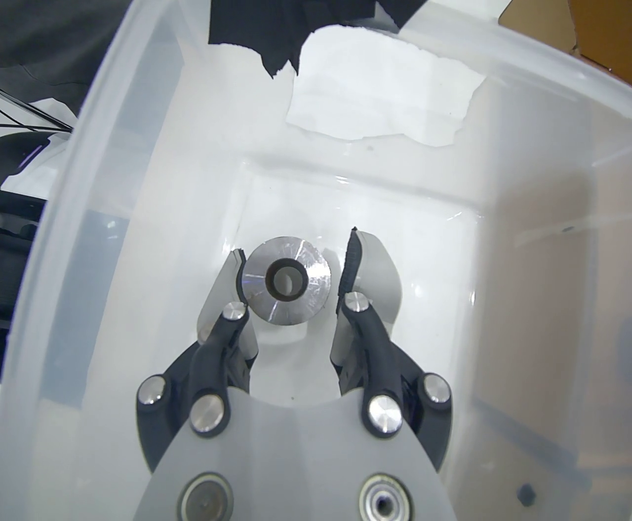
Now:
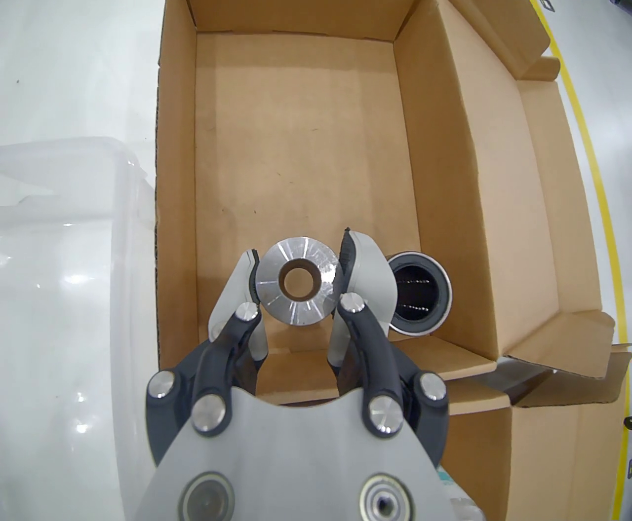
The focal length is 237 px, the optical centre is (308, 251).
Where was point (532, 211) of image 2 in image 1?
out of view
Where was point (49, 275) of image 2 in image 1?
[318, 240]
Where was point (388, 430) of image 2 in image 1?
on the gripper
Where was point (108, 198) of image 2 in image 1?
[468, 170]
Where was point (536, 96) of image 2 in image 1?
out of view
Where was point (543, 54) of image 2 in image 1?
out of view
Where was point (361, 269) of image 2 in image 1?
moved
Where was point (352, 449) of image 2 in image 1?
on the gripper
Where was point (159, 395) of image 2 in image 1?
on the gripper
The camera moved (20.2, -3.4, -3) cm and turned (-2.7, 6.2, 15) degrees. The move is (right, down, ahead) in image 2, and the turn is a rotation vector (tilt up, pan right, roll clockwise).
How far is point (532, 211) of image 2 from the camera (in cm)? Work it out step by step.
In image 1: out of view, so can't triangulate
Depth by eye ≈ 23.7 cm
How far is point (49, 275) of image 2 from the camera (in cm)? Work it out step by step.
In image 1: (318, 240)
Lens distortion: too large to triangulate
Depth by eye ≈ 18.4 cm
